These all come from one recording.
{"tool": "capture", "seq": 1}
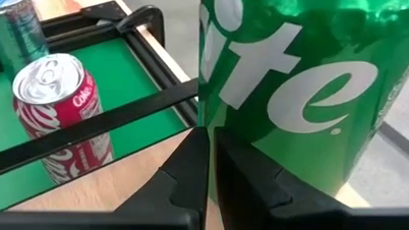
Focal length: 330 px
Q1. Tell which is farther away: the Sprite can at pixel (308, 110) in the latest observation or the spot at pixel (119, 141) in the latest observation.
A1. The spot at pixel (119, 141) in the latest observation.

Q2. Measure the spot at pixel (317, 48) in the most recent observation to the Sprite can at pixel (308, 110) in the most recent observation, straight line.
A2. 2.0 cm.

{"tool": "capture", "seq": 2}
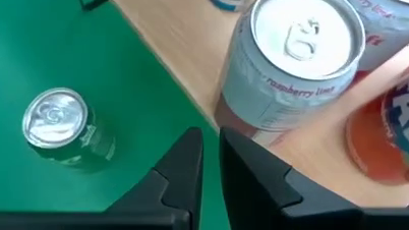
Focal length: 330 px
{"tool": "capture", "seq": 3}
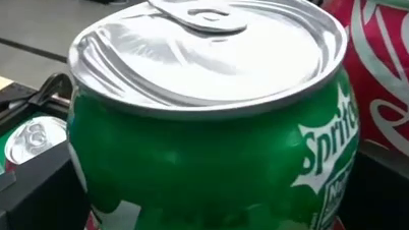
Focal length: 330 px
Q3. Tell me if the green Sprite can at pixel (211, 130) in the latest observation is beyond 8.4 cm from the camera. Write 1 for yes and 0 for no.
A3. 0

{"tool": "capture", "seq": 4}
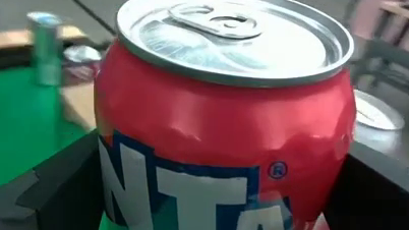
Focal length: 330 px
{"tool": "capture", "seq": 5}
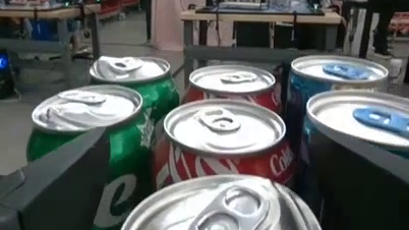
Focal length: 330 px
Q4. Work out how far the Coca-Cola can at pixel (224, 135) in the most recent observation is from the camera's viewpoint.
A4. 14.1 cm.

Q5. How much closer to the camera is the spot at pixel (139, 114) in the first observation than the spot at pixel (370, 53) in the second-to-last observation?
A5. 253.0 cm.

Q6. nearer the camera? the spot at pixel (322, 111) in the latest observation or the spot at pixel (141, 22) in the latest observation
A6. The spot at pixel (322, 111) in the latest observation.

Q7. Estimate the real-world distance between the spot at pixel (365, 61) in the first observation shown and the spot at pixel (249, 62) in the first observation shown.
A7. 2.7 cm.

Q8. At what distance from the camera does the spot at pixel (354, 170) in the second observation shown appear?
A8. 26.2 cm.

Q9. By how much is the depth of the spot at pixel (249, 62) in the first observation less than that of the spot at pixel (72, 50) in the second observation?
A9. 34.1 cm.

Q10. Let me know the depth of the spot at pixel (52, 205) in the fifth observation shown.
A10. 6.9 cm.

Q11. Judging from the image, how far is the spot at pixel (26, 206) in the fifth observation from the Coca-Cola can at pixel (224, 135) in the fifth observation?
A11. 9.1 cm.

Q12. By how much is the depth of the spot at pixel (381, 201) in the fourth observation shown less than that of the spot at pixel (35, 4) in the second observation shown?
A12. 36.8 cm.

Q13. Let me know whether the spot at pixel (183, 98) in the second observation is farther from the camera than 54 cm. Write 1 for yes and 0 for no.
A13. 0

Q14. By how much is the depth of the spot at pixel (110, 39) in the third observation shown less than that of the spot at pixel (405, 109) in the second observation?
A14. 12.2 cm.

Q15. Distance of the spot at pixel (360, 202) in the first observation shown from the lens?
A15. 16.7 cm.

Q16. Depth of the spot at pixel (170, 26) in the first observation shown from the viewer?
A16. 199.2 cm.

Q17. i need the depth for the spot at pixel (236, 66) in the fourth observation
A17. 6.4 cm.

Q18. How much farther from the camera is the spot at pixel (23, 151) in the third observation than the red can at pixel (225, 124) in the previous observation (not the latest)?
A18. 18.7 cm.

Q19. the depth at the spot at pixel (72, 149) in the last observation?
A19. 8.6 cm.

